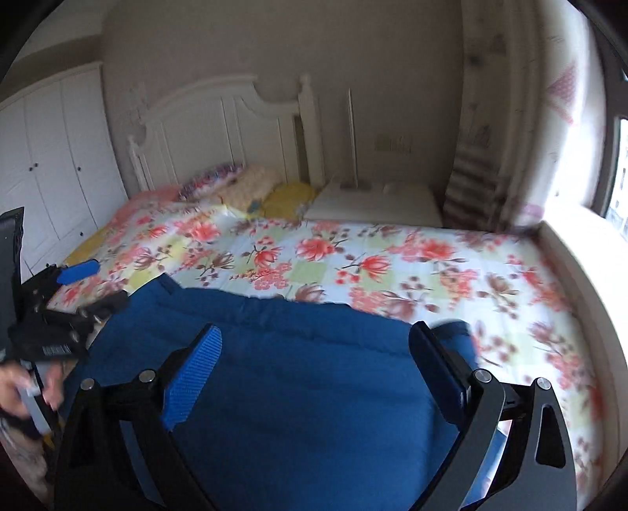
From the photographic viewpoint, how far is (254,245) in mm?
494

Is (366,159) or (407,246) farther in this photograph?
(366,159)

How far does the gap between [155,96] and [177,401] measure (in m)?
1.87

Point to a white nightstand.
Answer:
[373,200]

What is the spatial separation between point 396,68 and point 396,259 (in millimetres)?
933

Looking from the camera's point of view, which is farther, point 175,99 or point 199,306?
point 175,99

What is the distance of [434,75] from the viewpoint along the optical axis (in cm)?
73.5

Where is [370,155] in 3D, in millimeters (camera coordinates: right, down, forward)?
(257, -495, 1056)

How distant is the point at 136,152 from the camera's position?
1.38 meters

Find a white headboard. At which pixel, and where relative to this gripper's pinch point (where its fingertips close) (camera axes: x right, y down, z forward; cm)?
(235, 130), offset (-43.6, -73.4, 99.7)

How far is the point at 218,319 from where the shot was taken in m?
0.28

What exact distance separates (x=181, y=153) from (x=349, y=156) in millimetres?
1069

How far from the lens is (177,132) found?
1207 mm

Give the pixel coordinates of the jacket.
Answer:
(314,373)

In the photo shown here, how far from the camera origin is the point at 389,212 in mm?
866

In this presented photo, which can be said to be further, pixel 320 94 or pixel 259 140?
pixel 259 140

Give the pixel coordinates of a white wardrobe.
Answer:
(51, 157)

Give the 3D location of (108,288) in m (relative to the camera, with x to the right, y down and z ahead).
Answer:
(-0.431, 0.060, 0.365)

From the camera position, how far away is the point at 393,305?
330mm

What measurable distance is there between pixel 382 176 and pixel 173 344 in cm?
111.3

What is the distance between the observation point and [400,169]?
105.7cm
